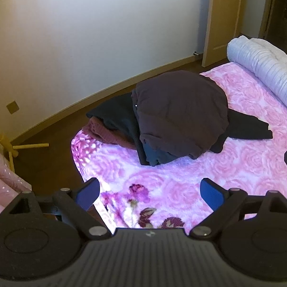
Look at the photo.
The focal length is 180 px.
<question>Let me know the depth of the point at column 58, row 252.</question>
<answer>The point at column 58, row 252 sits about 4.8 cm away.</answer>
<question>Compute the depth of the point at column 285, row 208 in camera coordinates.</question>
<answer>Its depth is about 6.7 cm.</answer>
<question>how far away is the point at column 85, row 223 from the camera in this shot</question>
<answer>6.9 cm.</answer>
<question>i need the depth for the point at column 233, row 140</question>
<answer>Depth: 48.9 cm.</answer>
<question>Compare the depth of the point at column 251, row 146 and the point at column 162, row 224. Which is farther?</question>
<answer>The point at column 251, row 146, it's more distant.</answer>
